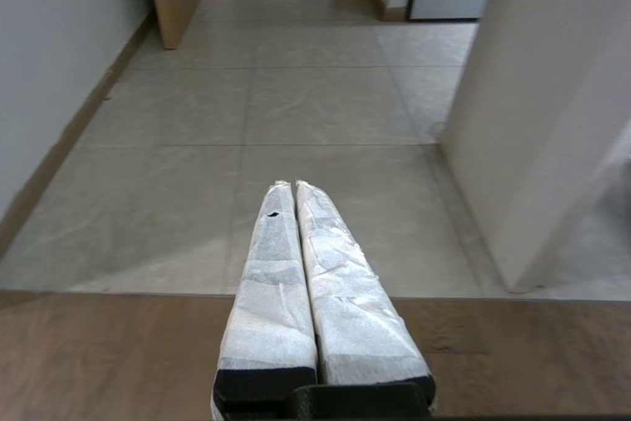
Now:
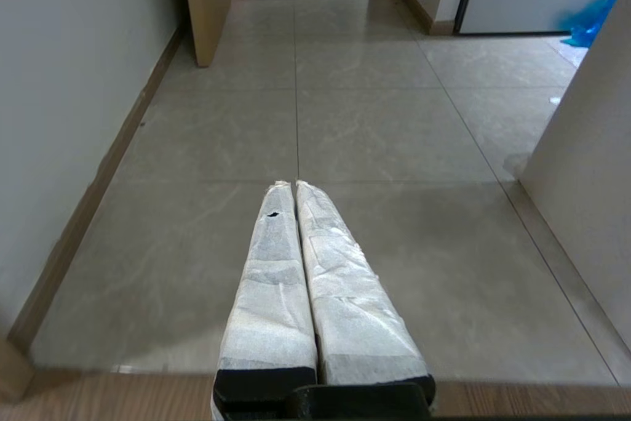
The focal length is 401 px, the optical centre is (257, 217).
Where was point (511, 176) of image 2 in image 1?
[432, 140]
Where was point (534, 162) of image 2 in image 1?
[447, 125]
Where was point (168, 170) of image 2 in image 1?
[127, 136]
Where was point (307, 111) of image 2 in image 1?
[260, 86]
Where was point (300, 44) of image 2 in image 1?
[262, 29]
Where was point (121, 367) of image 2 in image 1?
[69, 290]
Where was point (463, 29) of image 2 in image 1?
[413, 15]
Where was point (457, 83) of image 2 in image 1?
[401, 62]
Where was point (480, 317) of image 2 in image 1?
[382, 249]
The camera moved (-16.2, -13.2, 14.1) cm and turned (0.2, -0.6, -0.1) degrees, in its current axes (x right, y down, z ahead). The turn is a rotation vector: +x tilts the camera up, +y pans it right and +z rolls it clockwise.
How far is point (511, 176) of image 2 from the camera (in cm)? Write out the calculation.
Same point in image 1: (432, 140)
Lens distortion: small
With the camera's turn undone = (432, 140) rotated by (-0.2, 0.6, 0.1) degrees = (437, 141)
Disparity in x = 437 − 511 = -74 px
Pixels from centre = 437 − 257 = 180 px
Depth = (focal length × move right − pixels from centre × move ahead) / disparity = (401 × (-16.2) − 180 × 14.1) / (-74) = (-6496.2 − 2538) / (-74) = -9034.2 / (-74) = 122.1 cm
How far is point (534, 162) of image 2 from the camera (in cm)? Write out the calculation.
Same point in image 1: (447, 125)
Lens distortion: small
With the camera's turn undone = (447, 125) rotated by (-0.2, 0.6, 0.1) degrees = (452, 126)
Disparity in x = 452 − 534 = -82 px
Pixels from centre = 452 − 257 = 195 px
Depth = (focal length × move right − pixels from centre × move ahead) / disparity = (401 × (-16.2) − 195 × 14.1) / (-82) = (-6496.2 − 2749.5) / (-82) = -9245.7 / (-82) = 112.8 cm
